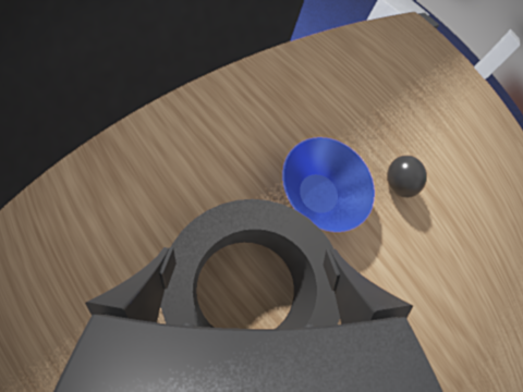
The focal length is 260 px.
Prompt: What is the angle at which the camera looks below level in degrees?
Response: 67

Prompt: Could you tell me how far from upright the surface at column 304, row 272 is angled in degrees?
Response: 0

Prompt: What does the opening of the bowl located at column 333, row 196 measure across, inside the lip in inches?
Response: 3.1

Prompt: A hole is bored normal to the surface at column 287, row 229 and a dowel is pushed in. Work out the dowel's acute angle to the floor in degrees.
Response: 89

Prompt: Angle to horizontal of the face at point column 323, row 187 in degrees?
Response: 0

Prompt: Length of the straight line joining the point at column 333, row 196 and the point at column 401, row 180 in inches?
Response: 2.7

